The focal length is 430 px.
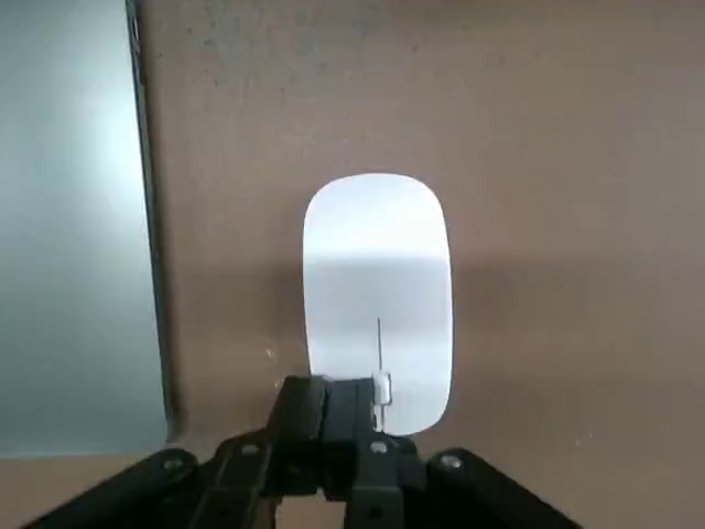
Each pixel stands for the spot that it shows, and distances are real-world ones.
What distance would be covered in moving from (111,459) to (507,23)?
25.7 cm

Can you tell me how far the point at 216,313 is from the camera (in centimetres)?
18.6

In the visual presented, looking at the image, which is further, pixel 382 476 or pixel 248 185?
pixel 248 185

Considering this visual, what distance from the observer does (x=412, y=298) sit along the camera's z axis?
17.1 cm

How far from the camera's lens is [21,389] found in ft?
0.607

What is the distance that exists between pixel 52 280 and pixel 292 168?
11.2 cm

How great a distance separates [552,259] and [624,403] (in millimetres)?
74

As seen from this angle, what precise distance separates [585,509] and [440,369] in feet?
0.335

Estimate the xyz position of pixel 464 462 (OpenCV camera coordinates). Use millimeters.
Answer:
(24, 43, 94)

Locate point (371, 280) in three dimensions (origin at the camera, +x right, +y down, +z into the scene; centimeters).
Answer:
(0.6, 0.5, 17.0)

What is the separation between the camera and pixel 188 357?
0.189m

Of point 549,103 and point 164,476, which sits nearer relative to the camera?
point 164,476

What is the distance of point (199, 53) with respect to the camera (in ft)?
0.572

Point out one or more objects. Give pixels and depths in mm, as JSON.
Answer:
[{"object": "mouse", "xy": [378, 280], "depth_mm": 170}]

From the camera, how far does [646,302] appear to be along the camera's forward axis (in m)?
0.184

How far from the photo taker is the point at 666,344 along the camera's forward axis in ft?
0.610

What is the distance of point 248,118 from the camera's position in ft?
0.580
